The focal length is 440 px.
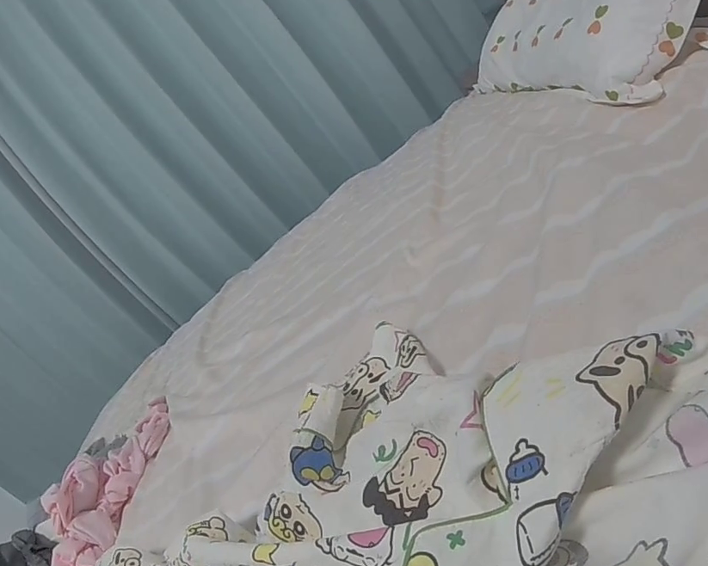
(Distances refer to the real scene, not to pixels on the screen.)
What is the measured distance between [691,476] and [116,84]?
1.715 meters

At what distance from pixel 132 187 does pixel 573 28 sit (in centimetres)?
142.8

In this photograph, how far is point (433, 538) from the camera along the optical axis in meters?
0.164

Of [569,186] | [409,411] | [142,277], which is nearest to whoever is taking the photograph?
[409,411]

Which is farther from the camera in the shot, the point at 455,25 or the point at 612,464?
the point at 455,25

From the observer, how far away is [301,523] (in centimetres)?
25.7

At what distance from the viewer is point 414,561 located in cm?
16.0

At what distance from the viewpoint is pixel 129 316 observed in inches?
66.65

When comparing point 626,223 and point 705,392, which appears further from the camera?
point 626,223

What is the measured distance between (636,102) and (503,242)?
0.865 ft

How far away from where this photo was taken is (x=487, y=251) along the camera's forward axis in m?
0.385

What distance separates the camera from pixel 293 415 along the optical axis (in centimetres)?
39.8

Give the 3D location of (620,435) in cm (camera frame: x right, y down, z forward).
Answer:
(10.7, 6.2, 15.2)

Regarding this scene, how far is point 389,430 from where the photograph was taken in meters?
0.242

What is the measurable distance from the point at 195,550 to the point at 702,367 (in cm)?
34.0

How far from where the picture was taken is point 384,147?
1477mm

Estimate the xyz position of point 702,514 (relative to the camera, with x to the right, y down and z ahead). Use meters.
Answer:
(0.113, 0.077, 0.104)

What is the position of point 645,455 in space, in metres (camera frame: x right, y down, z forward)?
(0.109, 0.066, 0.137)

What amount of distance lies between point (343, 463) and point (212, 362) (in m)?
0.563

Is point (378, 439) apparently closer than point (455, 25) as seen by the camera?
Yes

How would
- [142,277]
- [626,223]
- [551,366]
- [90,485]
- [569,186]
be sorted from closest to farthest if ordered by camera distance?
1. [551,366]
2. [626,223]
3. [569,186]
4. [90,485]
5. [142,277]

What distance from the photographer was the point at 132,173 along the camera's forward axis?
59.05 inches

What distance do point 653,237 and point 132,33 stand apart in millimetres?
1613
